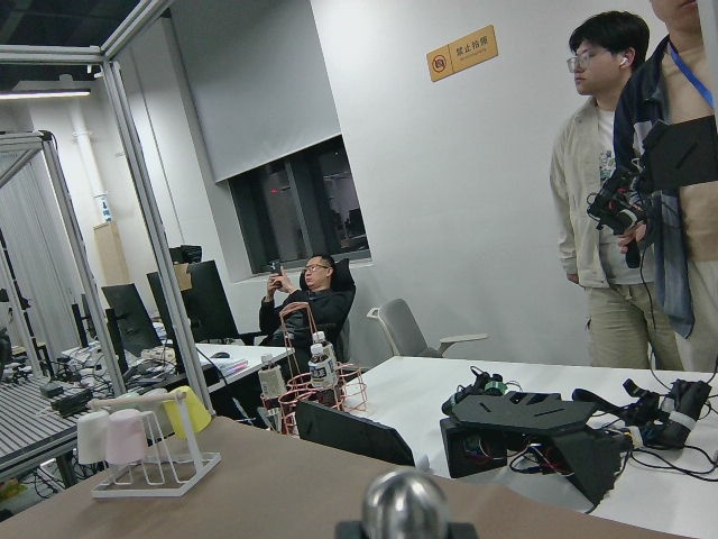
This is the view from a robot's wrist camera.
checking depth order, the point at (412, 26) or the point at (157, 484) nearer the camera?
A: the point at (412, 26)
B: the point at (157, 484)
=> B
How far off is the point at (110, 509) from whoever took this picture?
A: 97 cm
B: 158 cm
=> A
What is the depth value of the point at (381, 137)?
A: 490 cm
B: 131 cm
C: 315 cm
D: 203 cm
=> C
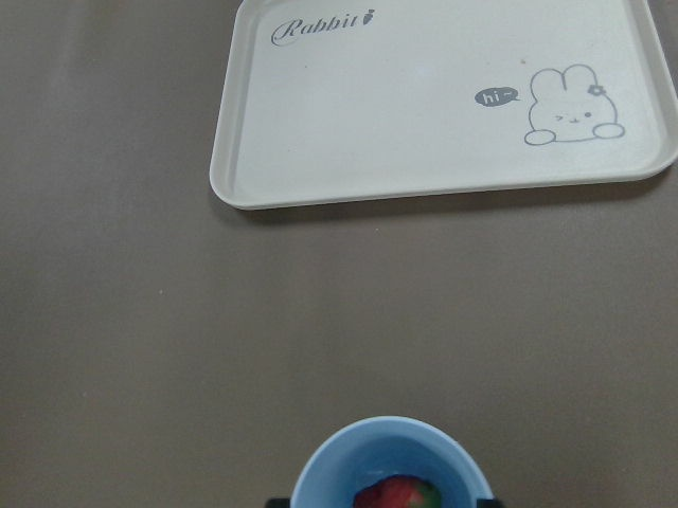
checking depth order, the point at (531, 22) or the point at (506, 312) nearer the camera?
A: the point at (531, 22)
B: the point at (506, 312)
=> B
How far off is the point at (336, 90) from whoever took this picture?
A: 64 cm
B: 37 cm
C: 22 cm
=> B
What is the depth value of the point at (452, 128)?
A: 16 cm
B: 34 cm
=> B
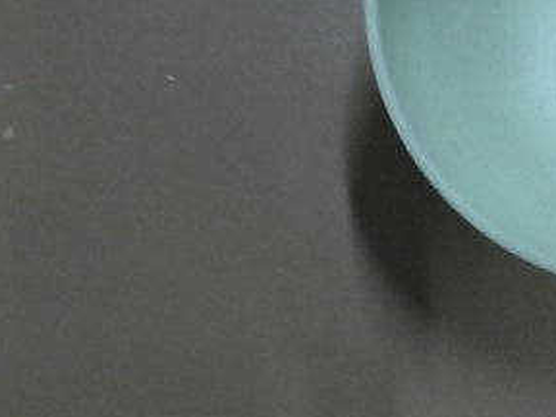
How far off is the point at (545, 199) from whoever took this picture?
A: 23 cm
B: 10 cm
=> A
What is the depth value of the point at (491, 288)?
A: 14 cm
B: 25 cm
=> B
